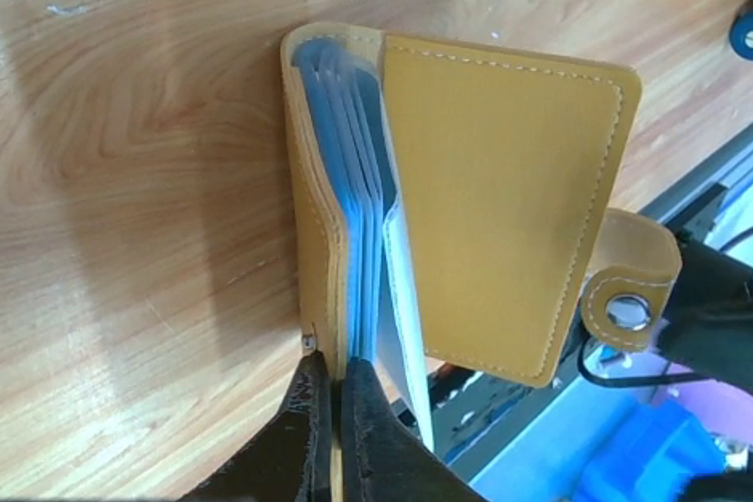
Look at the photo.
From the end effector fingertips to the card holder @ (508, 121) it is 72 mm.
